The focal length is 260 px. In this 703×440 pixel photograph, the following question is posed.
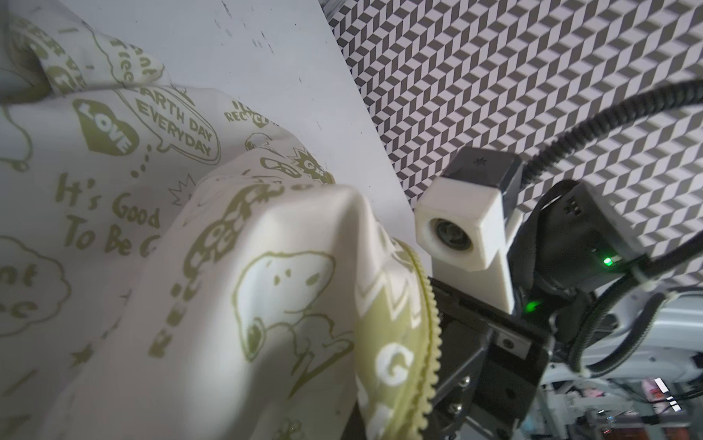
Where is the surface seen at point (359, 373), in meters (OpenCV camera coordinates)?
(0.002, 0.037, 0.065)

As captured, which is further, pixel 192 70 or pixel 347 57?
pixel 347 57

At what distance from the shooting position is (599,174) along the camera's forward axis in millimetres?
482

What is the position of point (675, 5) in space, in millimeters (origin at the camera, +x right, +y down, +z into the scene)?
(534, -335, 391)

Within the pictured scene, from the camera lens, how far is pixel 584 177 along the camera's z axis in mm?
495

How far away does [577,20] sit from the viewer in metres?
0.457

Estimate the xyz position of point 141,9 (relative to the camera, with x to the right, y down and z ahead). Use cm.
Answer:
(-19.7, -18.7, 29.5)

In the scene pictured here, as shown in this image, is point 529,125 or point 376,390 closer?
point 376,390

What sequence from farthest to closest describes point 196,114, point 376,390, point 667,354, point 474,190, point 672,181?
point 672,181 > point 667,354 > point 196,114 > point 474,190 > point 376,390

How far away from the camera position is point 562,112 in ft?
1.618

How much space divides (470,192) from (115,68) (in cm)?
22.1

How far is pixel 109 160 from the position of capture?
0.163m

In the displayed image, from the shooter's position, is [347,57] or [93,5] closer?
[93,5]

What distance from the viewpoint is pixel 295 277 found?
8.4 cm

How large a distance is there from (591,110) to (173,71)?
2.180 feet

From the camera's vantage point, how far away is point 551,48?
0.483 metres

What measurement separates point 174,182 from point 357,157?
14.25 inches

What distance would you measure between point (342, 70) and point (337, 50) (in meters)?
0.052

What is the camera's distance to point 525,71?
1.675 ft

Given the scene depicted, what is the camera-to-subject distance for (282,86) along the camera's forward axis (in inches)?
16.46

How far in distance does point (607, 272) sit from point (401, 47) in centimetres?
61.8

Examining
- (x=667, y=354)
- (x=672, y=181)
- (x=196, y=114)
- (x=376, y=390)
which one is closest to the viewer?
(x=376, y=390)

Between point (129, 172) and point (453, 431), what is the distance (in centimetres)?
22.9
